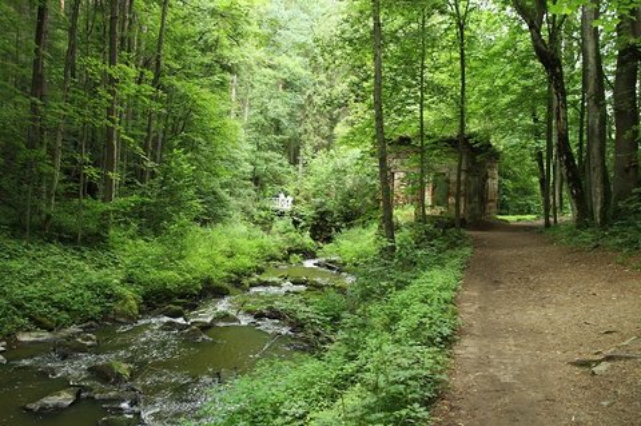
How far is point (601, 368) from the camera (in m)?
5.336
